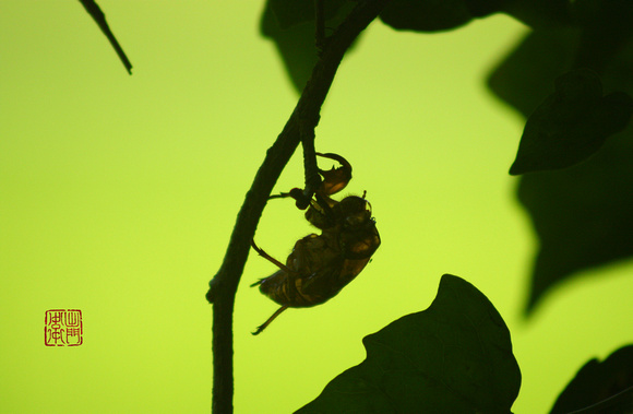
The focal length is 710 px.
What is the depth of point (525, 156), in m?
0.121
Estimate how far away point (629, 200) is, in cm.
17.9
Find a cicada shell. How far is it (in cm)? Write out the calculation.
Position in the image: (326, 248)
Edges: (257, 333), (350, 165)
Apparent span = √((350 - 257)² + (333 - 165)²) = 192 px
Actual span ≈ 4.0 cm
Distance = focal length · actual span / apparent span = 710 · 4.0 / 192 = 14.8 cm
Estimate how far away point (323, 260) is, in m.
0.149
